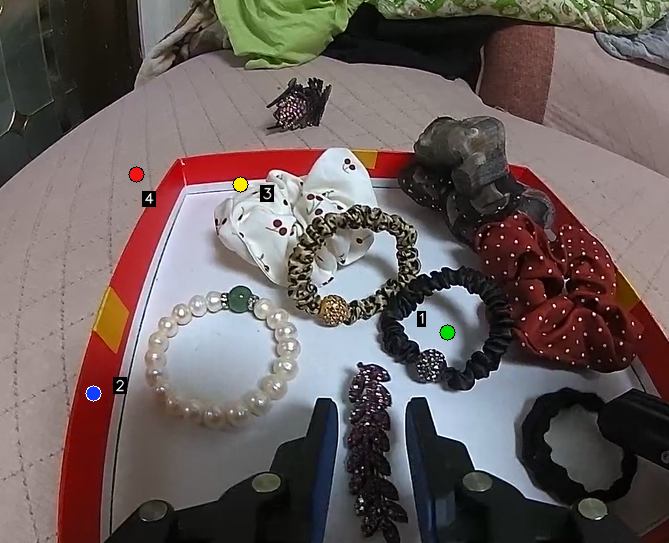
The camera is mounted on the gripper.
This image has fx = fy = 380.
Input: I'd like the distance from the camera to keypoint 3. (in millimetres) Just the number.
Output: 256
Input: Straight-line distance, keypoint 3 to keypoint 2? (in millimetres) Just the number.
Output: 174
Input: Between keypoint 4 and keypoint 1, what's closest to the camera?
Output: keypoint 1
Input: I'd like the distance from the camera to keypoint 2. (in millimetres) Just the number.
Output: 120
